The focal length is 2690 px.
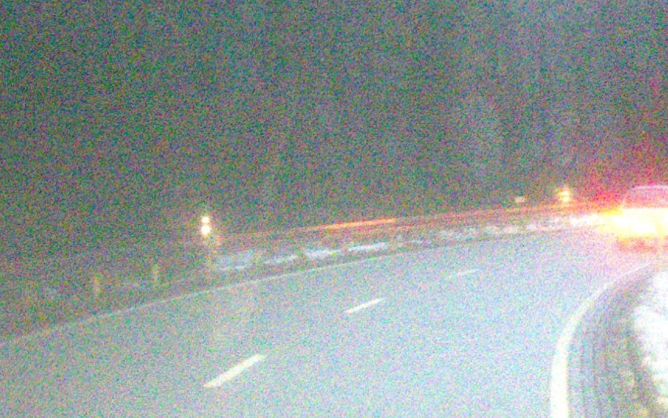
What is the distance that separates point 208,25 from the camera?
2307 inches

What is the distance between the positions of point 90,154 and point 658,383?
87.3 ft

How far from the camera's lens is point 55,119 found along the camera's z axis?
51.0m

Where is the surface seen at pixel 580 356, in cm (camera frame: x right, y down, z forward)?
(232, 138, 2530)

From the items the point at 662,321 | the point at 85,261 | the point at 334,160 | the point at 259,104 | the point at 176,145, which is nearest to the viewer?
the point at 662,321

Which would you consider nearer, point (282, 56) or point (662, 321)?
point (662, 321)

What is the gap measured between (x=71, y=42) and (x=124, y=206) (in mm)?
3332

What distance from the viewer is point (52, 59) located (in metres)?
51.0

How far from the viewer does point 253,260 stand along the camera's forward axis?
147ft

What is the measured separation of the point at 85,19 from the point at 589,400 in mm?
32100

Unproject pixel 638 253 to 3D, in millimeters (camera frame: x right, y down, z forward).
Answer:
(6703, 975, 59115)

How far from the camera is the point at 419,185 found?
7357 cm

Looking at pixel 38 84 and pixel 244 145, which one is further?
pixel 244 145

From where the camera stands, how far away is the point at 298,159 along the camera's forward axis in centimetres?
6457

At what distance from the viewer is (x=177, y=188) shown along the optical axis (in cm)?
5549

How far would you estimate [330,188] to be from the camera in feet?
211

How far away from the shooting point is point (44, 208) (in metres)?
46.7

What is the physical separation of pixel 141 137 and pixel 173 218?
4.83m

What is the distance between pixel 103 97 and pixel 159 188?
4705mm

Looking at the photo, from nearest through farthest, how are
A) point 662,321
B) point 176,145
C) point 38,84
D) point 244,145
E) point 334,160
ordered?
point 662,321
point 38,84
point 176,145
point 244,145
point 334,160

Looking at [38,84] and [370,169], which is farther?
[370,169]

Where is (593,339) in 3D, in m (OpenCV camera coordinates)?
(2.70, 1.35, 28.02)

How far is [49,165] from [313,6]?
2018 centimetres
